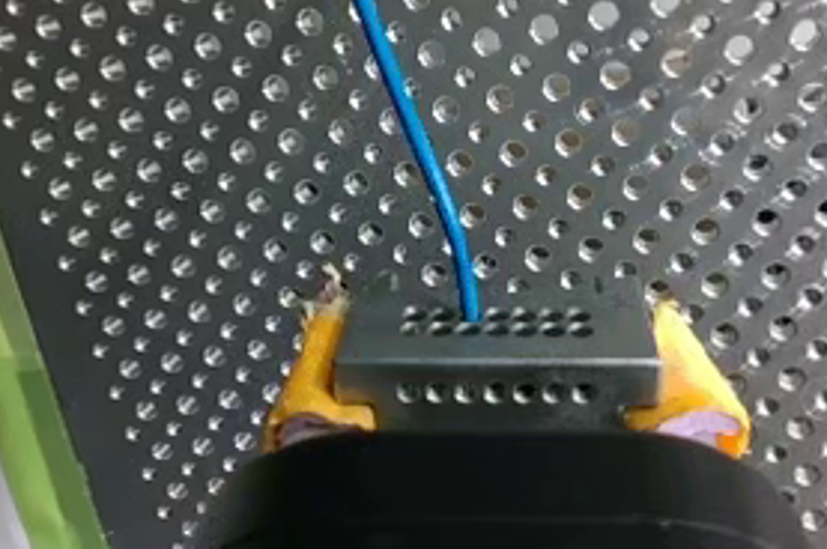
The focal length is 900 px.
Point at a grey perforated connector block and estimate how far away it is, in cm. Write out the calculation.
Position in the image: (541, 368)
Edge pixels: (339, 353), (655, 357)
Size in the image = sqrt((655 - 339)^2 + (357 - 353)^2) = 316 px
Actual size ≈ 4.0 cm
Depth = focal length * actual size / size in the image = 900 * 4.0 / 316 = 11.4 cm
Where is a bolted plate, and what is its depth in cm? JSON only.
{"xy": [753, 37], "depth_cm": 28.8}
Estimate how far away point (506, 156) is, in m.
0.318
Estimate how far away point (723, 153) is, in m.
0.302
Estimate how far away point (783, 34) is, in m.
0.286
